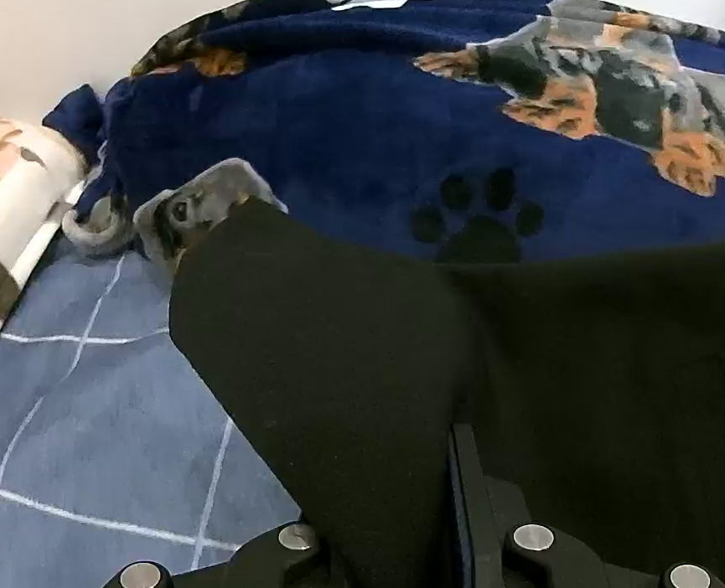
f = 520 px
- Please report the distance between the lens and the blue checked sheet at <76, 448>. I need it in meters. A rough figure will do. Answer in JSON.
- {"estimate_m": 0.25}
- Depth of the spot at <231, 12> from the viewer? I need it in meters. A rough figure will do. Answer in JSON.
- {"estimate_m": 0.37}
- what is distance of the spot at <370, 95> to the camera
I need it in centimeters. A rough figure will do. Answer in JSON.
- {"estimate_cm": 30}
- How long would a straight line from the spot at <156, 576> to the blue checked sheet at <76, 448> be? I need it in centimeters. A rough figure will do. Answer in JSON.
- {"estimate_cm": 22}
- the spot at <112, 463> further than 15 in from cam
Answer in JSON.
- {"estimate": false}
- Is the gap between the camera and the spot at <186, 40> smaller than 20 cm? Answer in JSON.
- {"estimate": false}
